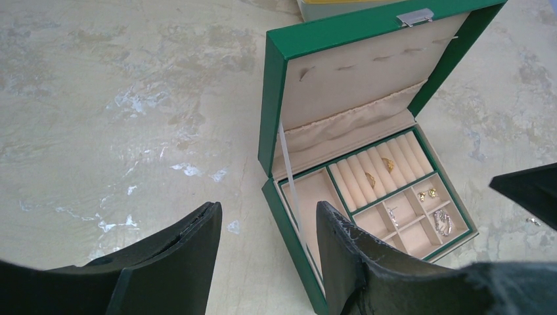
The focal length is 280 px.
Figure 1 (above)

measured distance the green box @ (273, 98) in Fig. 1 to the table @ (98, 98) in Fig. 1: 27 centimeters.
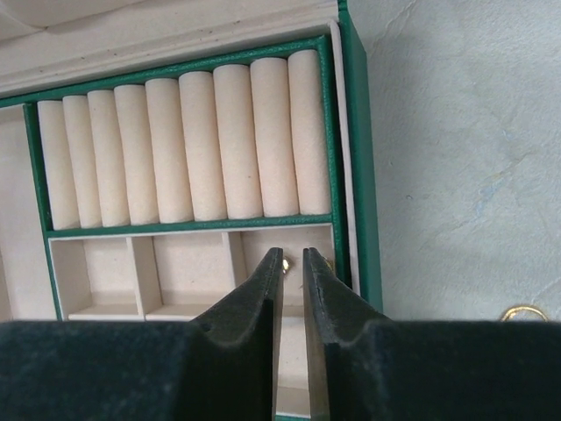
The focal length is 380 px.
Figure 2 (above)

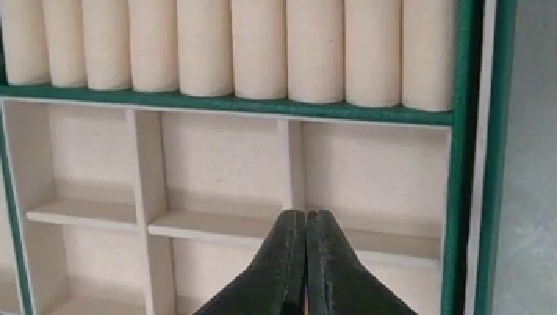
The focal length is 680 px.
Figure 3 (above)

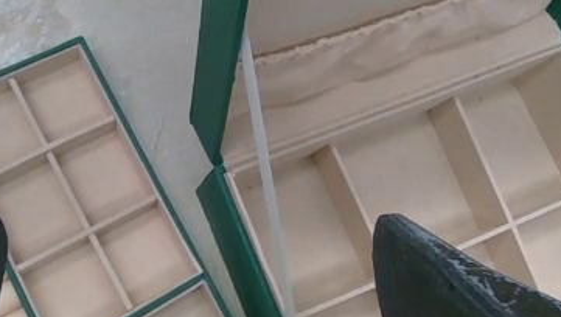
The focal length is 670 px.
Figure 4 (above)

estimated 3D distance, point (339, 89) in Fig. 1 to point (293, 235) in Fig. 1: 17 centimeters.
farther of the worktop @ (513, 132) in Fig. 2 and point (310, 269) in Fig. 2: The worktop @ (513, 132) in Fig. 2.
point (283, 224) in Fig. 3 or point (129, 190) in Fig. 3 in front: Point (283, 224) in Fig. 3.
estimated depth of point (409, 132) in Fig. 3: 19 centimeters.
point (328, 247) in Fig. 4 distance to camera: 39 centimeters.
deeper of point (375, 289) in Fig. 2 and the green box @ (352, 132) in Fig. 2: Point (375, 289) in Fig. 2.
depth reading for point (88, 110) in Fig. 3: 23 centimeters.
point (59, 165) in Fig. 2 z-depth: 19 centimeters.
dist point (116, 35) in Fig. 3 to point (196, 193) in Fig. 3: 6 centimeters.
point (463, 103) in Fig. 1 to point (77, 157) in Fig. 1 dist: 60 centimeters.
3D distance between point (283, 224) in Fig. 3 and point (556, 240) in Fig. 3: 13 centimeters.
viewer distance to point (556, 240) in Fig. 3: 23 centimeters.
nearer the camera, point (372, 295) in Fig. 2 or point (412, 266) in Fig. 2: Point (372, 295) in Fig. 2.
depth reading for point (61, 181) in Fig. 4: 35 centimeters.
